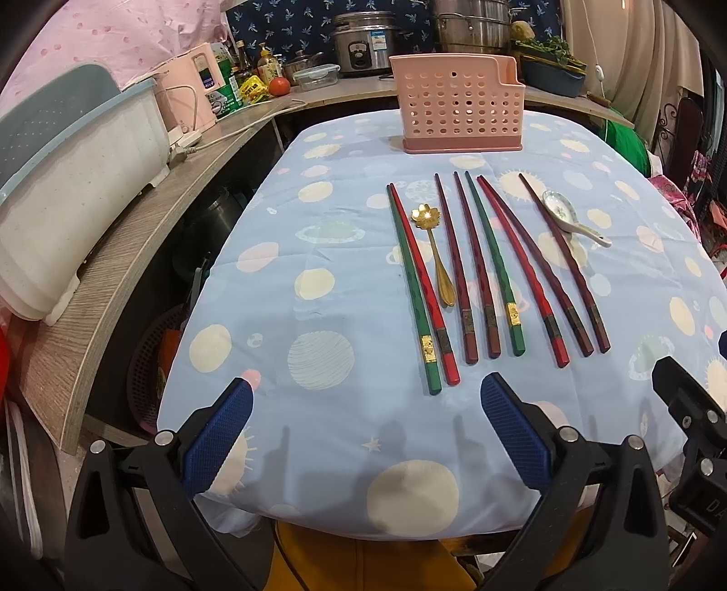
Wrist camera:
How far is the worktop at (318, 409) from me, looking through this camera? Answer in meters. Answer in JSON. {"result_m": 0.17}
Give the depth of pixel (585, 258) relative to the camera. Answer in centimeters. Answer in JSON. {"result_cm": 20}
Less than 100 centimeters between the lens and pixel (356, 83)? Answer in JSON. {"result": true}
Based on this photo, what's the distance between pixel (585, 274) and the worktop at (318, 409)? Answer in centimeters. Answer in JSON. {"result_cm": 24}
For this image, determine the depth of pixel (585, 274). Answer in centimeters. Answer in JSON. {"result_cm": 19}
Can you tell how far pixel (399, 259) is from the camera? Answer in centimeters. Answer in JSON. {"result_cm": 23}
